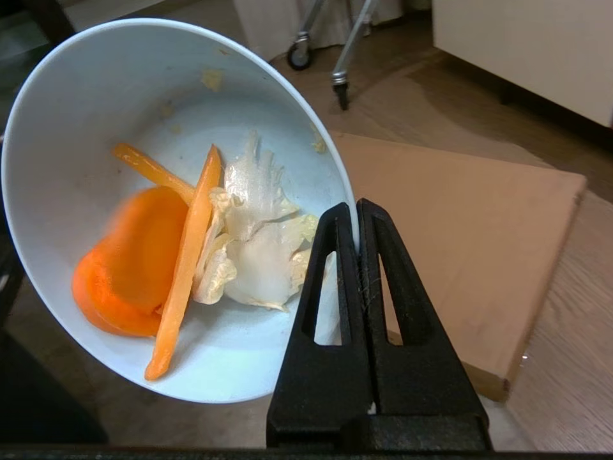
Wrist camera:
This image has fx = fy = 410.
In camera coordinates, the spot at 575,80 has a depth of 31.3 inches.
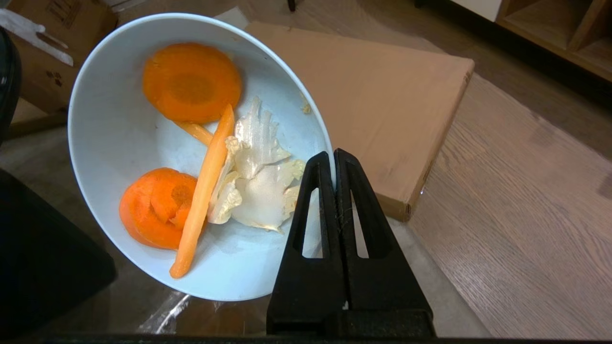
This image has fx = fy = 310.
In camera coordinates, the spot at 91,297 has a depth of 25.2 inches.
